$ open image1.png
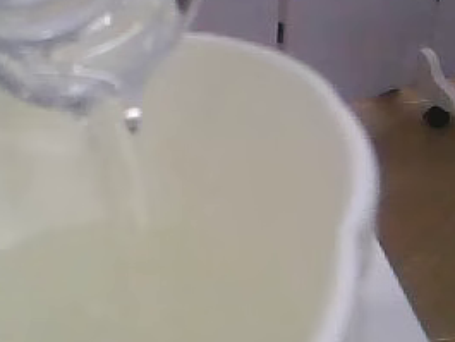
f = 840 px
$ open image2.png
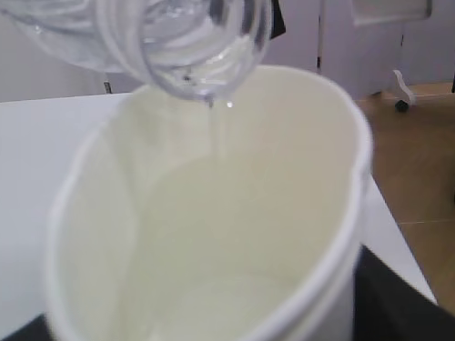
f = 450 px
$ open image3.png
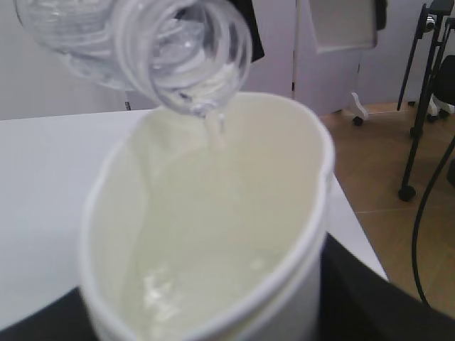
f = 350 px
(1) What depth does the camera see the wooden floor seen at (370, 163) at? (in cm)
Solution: 155 cm
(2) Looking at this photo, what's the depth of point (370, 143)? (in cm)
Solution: 168 cm
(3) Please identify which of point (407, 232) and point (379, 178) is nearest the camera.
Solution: point (407, 232)
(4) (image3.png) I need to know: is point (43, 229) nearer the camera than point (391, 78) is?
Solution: yep
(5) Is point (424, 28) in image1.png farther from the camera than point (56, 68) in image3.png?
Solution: yep
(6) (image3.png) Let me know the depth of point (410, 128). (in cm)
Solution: 178 cm
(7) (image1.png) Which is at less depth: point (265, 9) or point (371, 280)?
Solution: point (371, 280)
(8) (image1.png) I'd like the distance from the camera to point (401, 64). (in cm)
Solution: 191 cm
